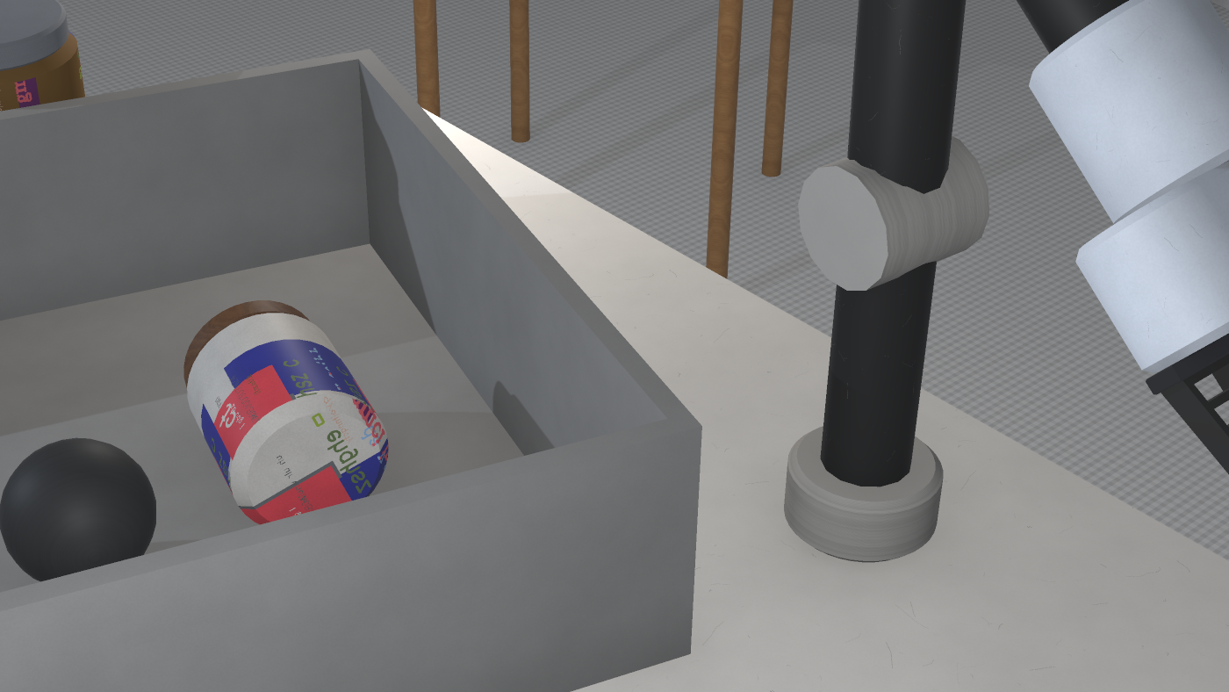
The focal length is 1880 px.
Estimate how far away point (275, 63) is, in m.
3.01
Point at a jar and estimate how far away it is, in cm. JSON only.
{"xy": [282, 413], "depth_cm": 82.9}
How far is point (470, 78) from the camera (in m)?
2.98
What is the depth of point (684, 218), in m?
2.60
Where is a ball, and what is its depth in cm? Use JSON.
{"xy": [76, 508], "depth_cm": 79.4}
